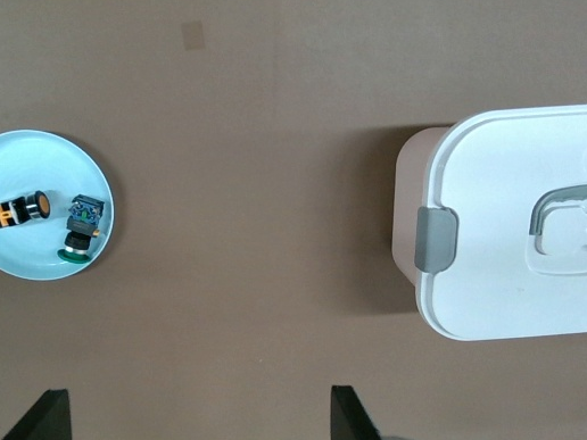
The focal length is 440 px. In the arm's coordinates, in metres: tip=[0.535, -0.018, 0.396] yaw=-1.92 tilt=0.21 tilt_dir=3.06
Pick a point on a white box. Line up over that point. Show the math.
White box: pixel (512, 235)
Spot straight below the gripper: (203, 186)
Offset right in the image ≈ 0.297 m
Offset up in the image ≈ -0.028 m
Image right, in the arm's axes = (cos(yaw), sin(yaw)) = (cos(-1.92), sin(-1.92)) = (-0.342, -0.940)
Image up, in the arm's axes = (-sin(yaw), cos(yaw)) = (0.940, -0.342)
Move = offset right × image right + offset up × image up = 0.297 × (-0.342, -0.940) + (-0.028) × (0.940, -0.342) = (-0.128, -0.270) m
New position = tip + move = (0.535, -0.018) + (-0.128, -0.270) = (0.407, -0.288) m
Distance to move = √((-0.128)² + (-0.270)²) = 0.299 m
Lined up to begin with (within 0.02 m)? 0.299 ≥ 0.02, so no
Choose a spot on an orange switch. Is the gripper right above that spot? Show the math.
Orange switch: pixel (18, 212)
Spot straight below the gripper: (203, 186)
Offset right in the image ≈ -0.215 m
Offset up in the image ≈ -0.014 m
Image right, in the arm's axes = (cos(yaw), sin(yaw)) = (cos(-1.92), sin(-1.92)) = (-0.342, -0.940)
Image up, in the arm's axes = (-sin(yaw), cos(yaw)) = (0.940, -0.342)
Move = offset right × image right + offset up × image up = -0.215 × (-0.342, -0.940) + (-0.014) × (0.940, -0.342) = (0.060, 0.207) m
New position = tip + move = (0.535, -0.018) + (0.060, 0.207) = (0.595, 0.189) m
Distance to move = √(0.060² + 0.207²) = 0.216 m
Lined up (within 0.02 m)? 0.216 ≥ 0.02, so no
